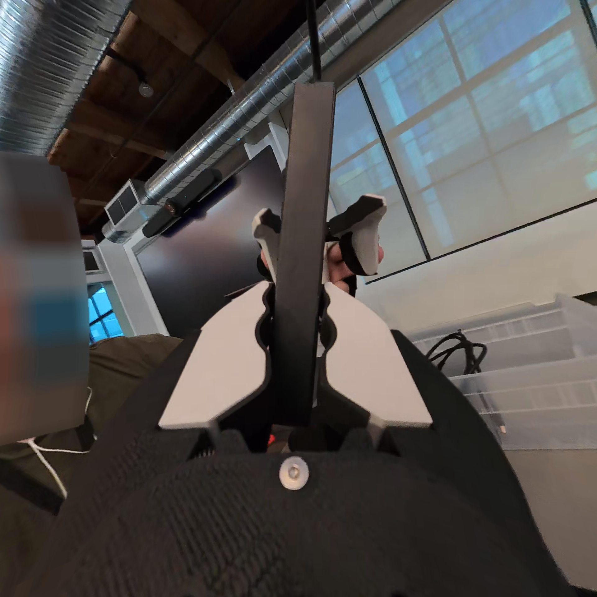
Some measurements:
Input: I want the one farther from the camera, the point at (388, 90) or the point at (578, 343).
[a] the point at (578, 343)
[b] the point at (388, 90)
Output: [b]
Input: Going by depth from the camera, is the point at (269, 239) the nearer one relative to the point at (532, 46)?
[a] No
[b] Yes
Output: [b]
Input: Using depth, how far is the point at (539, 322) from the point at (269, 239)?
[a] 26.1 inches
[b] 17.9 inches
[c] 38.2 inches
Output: [b]
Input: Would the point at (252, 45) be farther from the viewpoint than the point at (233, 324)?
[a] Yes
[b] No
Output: [a]
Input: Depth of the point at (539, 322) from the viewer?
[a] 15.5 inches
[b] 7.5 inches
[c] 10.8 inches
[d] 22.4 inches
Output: [a]
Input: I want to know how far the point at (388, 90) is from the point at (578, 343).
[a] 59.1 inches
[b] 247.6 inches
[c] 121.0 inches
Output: [c]
